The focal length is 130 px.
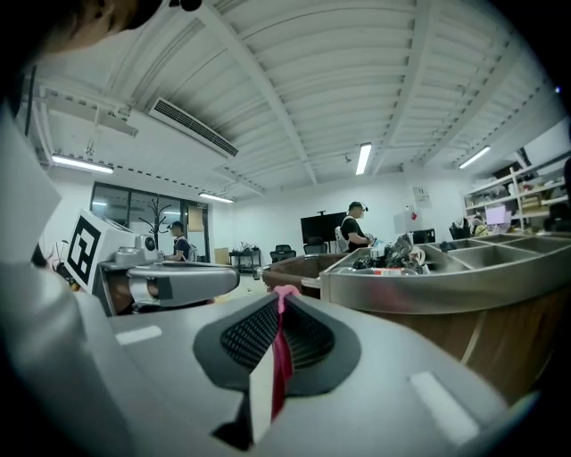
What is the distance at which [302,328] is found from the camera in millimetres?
79

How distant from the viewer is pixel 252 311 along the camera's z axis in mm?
73

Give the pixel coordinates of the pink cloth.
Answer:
(281, 358)

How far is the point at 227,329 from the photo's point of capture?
0.05 meters

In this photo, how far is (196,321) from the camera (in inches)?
2.09

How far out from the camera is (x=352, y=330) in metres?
0.05
